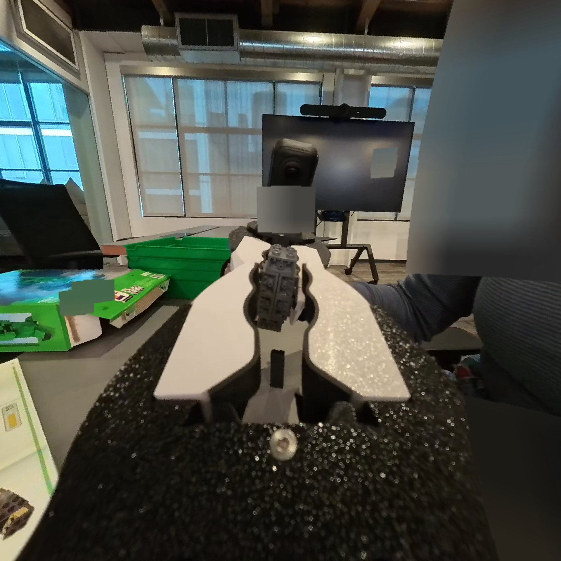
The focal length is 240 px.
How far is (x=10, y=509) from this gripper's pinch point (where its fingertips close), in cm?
24.3

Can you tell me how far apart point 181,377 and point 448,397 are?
73 millimetres

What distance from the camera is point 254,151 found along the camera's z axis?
12.659 ft

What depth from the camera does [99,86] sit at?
3.284 meters

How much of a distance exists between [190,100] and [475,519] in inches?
187.71

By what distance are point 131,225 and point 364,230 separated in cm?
401.6

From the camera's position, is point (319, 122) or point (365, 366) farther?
point (319, 122)

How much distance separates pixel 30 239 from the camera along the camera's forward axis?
0.974 meters

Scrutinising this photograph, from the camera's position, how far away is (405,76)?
355.1cm

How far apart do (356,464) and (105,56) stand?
5.207m

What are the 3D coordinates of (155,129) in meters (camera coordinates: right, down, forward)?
(-1.975, -2.375, 3.712)

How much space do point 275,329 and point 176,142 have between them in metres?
4.583

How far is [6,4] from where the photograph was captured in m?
2.263

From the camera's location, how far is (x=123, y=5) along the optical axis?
9.440 feet

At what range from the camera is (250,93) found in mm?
3626

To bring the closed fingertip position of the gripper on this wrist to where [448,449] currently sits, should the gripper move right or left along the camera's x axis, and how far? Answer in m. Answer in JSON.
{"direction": "right", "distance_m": 0.037}

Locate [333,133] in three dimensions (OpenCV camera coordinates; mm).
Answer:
(580, -1615, 2590)

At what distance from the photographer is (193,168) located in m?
3.899

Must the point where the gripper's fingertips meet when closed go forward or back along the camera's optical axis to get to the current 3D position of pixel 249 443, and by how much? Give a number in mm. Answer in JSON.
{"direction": "back", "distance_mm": 94}

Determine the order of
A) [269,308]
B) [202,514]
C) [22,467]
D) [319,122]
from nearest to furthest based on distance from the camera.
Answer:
[202,514], [269,308], [22,467], [319,122]

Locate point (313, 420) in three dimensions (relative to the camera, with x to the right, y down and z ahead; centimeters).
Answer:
(3.3, 14.2, 23.9)

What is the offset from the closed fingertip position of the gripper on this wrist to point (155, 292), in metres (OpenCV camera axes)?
(-0.254, 0.034, 0.333)

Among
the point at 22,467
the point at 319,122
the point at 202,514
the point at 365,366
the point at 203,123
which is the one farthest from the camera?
the point at 203,123

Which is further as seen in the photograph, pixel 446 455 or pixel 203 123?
pixel 203 123

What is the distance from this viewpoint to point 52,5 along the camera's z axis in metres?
2.666

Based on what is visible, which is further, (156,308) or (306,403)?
(156,308)

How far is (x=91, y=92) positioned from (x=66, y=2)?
0.865 m
